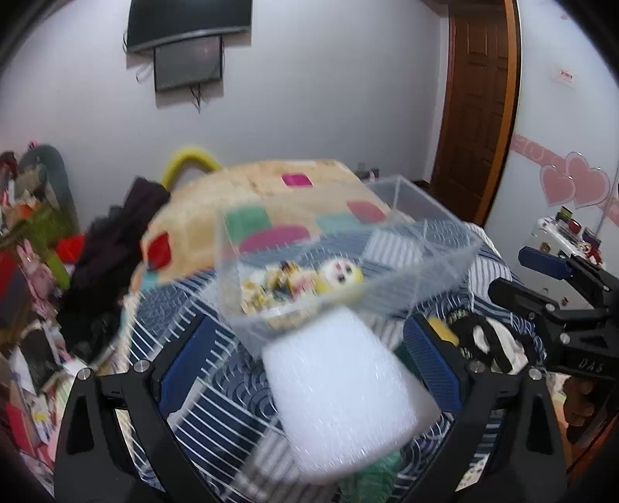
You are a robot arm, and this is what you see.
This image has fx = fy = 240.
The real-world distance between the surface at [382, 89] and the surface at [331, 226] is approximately 1.72 meters.
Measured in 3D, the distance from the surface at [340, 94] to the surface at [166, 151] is 1.19 meters.
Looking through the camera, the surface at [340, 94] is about 1.38 meters away.
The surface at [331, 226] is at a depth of 0.33 meters.
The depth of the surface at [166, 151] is 1.15 meters.
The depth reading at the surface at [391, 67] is 1.35 meters.
